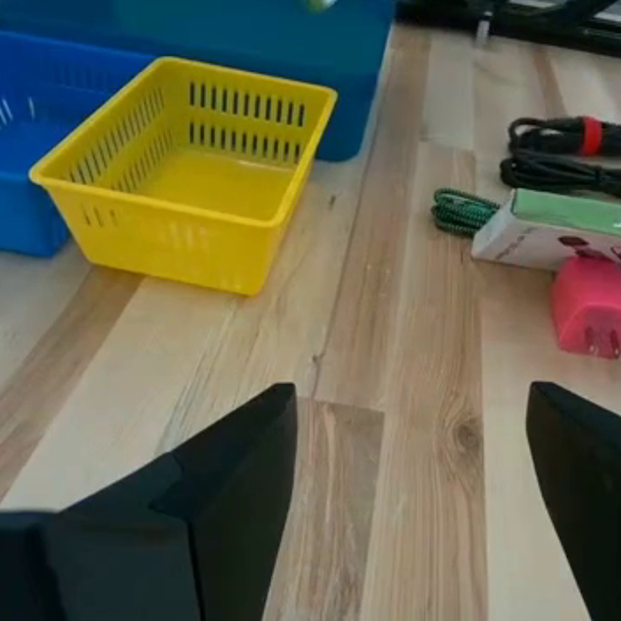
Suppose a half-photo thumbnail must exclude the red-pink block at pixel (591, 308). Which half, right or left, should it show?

left

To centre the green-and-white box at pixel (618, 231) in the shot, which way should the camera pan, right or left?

right

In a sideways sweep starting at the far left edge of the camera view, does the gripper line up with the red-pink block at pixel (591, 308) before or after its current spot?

after

